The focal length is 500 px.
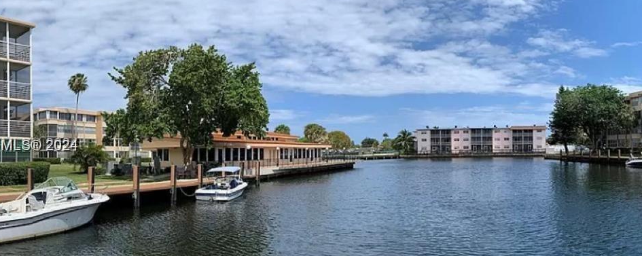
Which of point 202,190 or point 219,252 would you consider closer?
point 219,252

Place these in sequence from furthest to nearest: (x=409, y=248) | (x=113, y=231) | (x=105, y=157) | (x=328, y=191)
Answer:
(x=105, y=157)
(x=328, y=191)
(x=113, y=231)
(x=409, y=248)

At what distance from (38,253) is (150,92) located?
30.6 metres

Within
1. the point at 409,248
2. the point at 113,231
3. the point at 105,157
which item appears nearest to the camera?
the point at 409,248

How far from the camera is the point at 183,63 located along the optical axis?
154 feet

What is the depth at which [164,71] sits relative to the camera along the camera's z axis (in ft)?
162

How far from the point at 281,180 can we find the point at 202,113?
13.5m

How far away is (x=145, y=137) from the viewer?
4793 centimetres

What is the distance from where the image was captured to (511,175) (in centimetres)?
6201

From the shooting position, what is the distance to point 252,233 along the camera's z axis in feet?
76.9

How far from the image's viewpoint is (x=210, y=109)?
153 feet

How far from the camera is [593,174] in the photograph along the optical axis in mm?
58815

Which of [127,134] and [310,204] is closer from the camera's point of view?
[310,204]

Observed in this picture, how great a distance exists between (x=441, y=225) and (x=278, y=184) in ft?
98.0

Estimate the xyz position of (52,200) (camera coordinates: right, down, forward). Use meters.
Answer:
(-11.60, 3.26, 24.17)

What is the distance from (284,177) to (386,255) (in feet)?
144

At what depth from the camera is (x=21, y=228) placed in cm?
2224

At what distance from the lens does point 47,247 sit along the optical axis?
21290mm

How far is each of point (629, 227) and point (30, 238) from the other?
2623 centimetres

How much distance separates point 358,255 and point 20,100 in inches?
1284

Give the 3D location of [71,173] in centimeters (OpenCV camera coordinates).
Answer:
(-2321, 444, 5187)

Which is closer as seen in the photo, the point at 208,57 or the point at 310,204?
the point at 310,204

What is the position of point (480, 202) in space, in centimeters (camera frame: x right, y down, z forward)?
(1120, 524, 3332)
